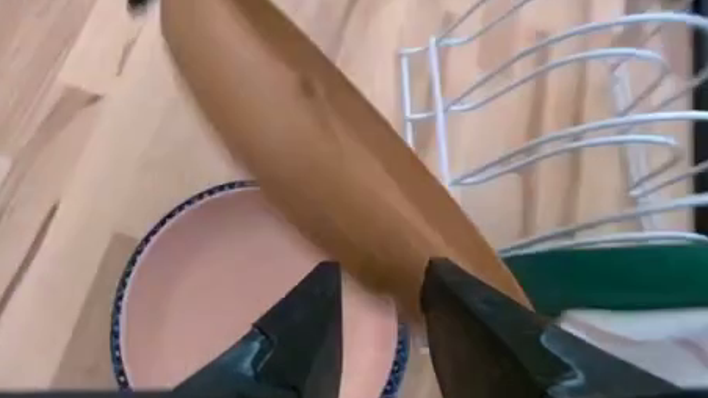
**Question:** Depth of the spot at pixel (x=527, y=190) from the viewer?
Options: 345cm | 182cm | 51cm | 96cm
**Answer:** 51cm

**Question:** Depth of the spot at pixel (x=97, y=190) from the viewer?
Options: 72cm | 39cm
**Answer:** 39cm

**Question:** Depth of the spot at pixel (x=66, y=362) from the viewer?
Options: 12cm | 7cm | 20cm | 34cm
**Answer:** 34cm

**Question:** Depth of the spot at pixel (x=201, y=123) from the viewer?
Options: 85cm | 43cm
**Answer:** 43cm

